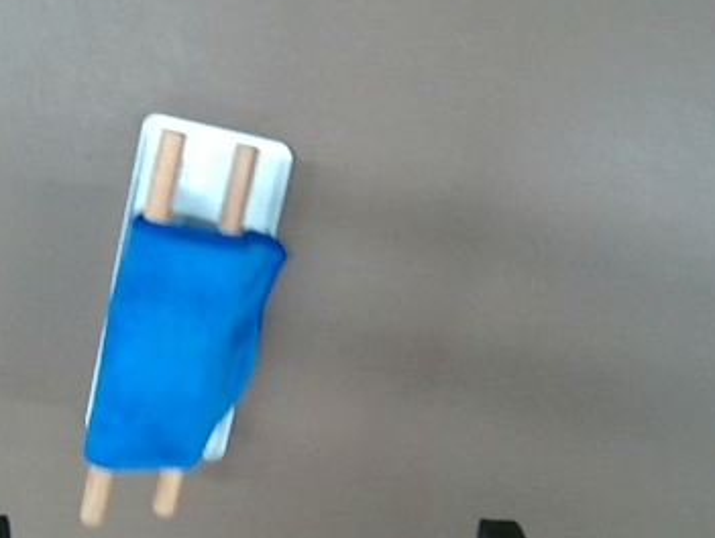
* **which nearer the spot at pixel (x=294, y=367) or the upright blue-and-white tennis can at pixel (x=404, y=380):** No upright blue-and-white tennis can visible
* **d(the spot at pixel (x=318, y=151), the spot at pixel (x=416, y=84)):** 3.3 inches
